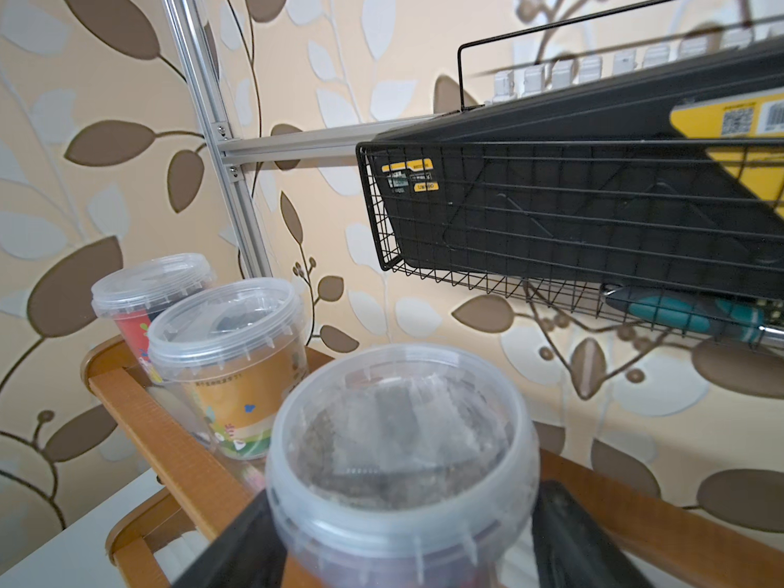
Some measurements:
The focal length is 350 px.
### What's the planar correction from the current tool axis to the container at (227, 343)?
About 7.6 cm left and 0.9 cm up.

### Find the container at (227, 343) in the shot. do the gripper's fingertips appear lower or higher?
In the shot, the gripper's fingertips appear lower than the container at (227, 343).

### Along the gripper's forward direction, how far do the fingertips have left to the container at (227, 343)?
6.2 cm ahead.

